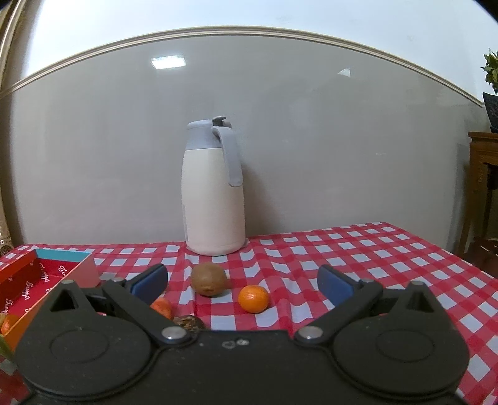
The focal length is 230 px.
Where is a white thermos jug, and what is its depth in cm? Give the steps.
Location: (215, 193)
Endpoints: (208, 119), (215, 256)
Apparent size = sqrt((215 - 208)**2 + (256 - 119)**2) = 137 px
True size ~ 25.4 cm
Distance from the camera = focal length * true size / apparent size = 230 * 25.4 / 137 = 42.6 cm
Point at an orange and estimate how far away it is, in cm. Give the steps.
Location: (254, 298)
Endpoints: (237, 299), (270, 299)
Apparent size = 270 - 237 = 33 px
True size ~ 4.0 cm
Distance from the camera = focal length * true size / apparent size = 230 * 4.0 / 33 = 27.9 cm
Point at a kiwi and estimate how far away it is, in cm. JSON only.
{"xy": [209, 279], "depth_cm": 29.8}
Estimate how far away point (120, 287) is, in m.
0.079
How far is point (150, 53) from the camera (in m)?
0.453
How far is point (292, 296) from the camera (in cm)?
29.6
